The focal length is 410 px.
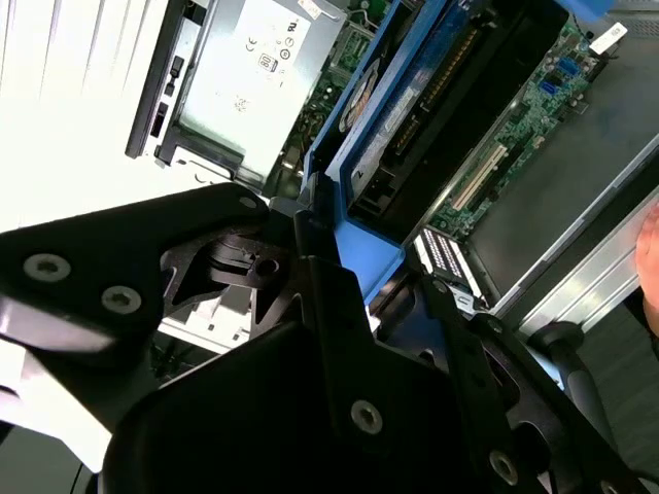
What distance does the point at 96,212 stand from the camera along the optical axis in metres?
0.082

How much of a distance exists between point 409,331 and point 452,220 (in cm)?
39.9

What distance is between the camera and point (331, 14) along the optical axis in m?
0.259

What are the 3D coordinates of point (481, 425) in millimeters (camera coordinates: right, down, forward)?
(29, 34, 77)

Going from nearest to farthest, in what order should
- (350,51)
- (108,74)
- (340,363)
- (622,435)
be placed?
(340,363)
(350,51)
(108,74)
(622,435)

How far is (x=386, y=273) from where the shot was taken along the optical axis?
0.453 ft

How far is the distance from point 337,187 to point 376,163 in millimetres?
22

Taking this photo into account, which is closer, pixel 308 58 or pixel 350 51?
pixel 308 58

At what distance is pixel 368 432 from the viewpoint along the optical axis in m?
0.064

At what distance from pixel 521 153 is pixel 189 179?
1.159ft

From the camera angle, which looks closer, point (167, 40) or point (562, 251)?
point (167, 40)

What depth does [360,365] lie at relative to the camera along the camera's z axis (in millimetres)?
75

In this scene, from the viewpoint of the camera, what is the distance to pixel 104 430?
6.0cm

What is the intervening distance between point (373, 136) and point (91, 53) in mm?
408

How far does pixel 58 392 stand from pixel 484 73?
12.4cm

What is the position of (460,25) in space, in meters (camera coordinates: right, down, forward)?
(0.037, -0.062, 0.114)

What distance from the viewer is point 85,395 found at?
63 mm

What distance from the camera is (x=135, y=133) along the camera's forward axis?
0.944 feet

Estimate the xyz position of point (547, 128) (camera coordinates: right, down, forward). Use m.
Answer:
(0.236, -0.126, 0.435)

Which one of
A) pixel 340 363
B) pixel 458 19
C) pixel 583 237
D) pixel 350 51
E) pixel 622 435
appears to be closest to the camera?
pixel 340 363

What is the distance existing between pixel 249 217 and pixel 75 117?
454 mm

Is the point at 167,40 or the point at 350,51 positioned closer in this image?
the point at 167,40

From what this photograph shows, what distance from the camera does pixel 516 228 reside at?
41.4 cm
